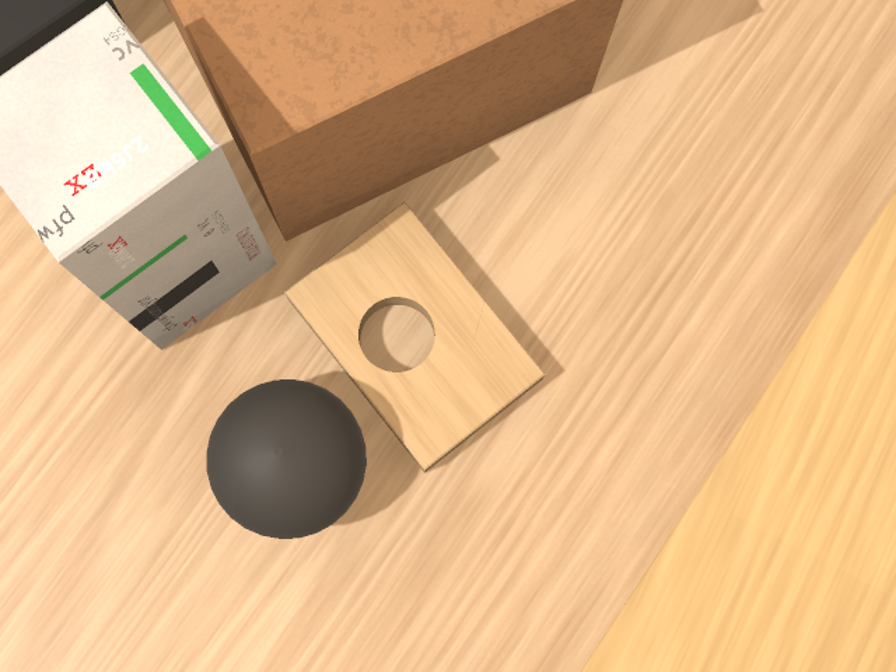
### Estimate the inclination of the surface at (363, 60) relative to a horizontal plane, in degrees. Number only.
0

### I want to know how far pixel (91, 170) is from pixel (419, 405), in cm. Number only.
12.4

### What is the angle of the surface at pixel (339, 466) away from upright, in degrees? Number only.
43

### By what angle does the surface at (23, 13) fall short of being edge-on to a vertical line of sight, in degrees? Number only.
90

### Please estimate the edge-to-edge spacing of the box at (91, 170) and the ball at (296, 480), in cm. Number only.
2.9

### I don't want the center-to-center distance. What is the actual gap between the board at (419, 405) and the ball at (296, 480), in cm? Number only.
0.8

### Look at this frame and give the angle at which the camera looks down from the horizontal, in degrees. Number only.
79

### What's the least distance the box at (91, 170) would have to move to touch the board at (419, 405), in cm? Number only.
1.0

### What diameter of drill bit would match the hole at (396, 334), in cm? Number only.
2.2

